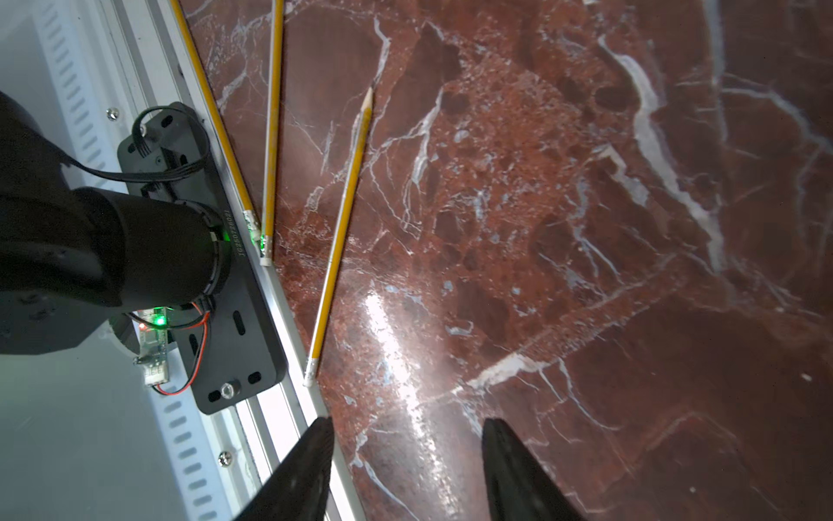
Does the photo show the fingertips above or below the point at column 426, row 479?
above
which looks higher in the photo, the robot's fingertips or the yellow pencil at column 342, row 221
the yellow pencil at column 342, row 221
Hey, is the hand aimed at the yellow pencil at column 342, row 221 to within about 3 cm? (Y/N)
N
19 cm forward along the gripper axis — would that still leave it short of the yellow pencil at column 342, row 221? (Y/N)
N
